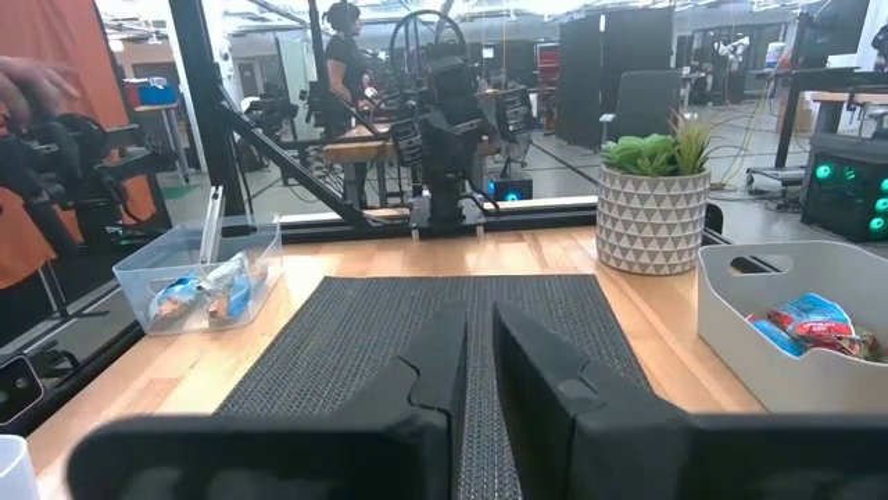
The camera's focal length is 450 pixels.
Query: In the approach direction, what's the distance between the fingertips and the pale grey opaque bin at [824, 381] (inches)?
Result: approx. 5.2 in
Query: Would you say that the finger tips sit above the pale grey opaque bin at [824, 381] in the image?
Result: yes
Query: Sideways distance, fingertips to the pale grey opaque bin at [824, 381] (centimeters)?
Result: right: 22.6 cm
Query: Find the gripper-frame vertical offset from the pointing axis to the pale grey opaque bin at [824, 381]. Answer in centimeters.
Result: down: 11.7 cm
